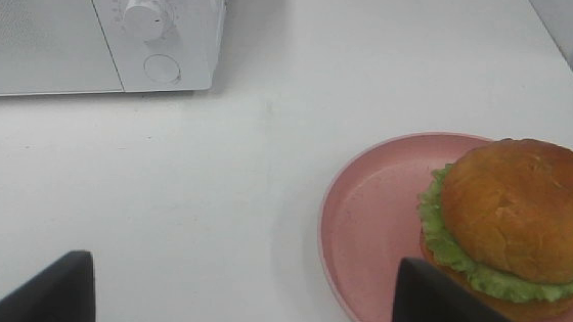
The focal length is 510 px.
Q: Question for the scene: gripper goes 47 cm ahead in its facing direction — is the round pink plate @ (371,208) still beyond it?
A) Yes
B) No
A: B) No
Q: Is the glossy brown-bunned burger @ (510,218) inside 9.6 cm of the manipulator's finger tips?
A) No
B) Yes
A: A) No
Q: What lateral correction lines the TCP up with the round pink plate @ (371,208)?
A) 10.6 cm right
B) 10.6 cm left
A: A) 10.6 cm right
